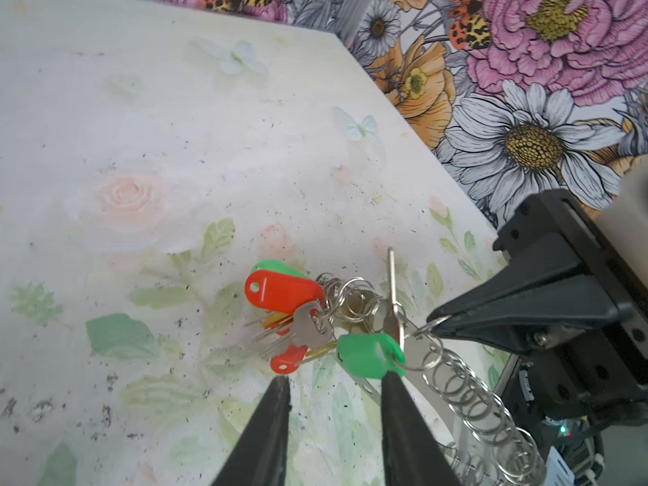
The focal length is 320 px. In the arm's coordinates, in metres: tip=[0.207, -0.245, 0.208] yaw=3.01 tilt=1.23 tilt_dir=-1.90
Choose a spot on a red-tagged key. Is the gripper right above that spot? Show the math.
Red-tagged key: at (299, 292)
Where the gripper would land: (200, 462)
Offset right in the image ≈ 0.014 m
Offset up in the image ≈ 0.067 m
Image right, in the arm's axes = (cos(yaw), sin(yaw)) = (cos(3.01), sin(3.01)) = (-0.991, 0.131)
Image up, in the arm's axes = (-sin(yaw), cos(yaw)) = (-0.131, -0.991)
Move = offset right × image right + offset up × image up = 0.014 × (-0.991, 0.131) + 0.067 × (-0.131, -0.991) = (-0.023, -0.065) m
Target = tip + move = (0.207, -0.245) + (-0.023, -0.065) = (0.184, -0.310) m
Length of the move = √((-0.023)² + (-0.065)²) = 0.069 m
Lined up (within 0.02 m)? 0.069 ≥ 0.02, so no
